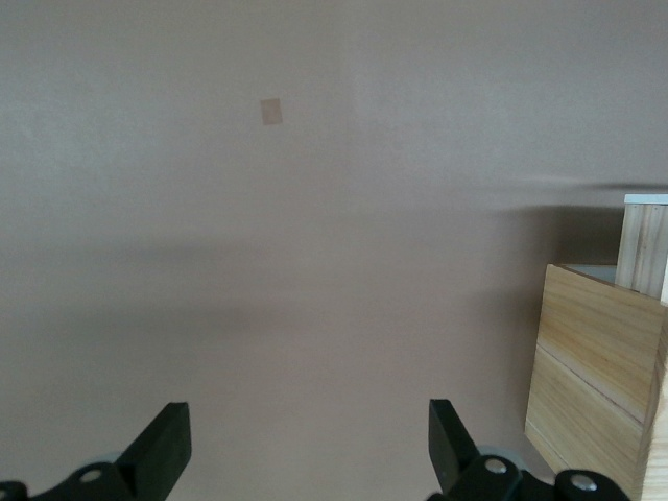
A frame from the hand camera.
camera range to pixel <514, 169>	51.3 centimetres
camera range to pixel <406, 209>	51.8 centimetres
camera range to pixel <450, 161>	50.8 centimetres
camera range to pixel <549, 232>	53.3 centimetres
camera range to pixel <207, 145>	49.0 centimetres
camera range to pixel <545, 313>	54.6 centimetres
